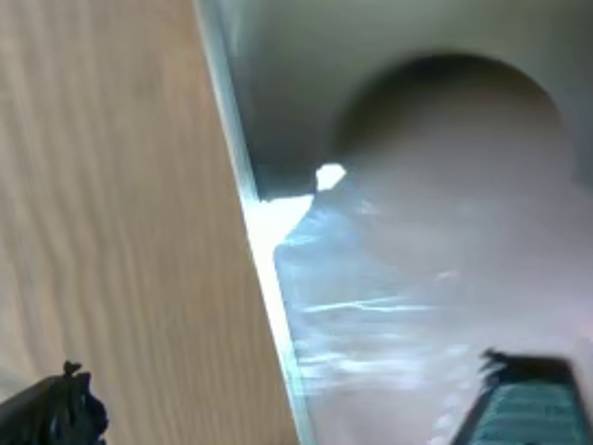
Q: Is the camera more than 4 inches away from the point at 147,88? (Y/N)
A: Y
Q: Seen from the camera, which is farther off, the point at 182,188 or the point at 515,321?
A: the point at 182,188
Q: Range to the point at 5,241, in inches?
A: 10.3 inches
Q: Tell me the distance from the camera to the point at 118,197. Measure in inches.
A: 10.2 inches
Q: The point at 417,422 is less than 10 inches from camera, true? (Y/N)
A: Y
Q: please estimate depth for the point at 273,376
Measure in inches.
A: 15.3 inches
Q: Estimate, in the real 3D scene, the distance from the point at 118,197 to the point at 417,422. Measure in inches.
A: 6.0 inches
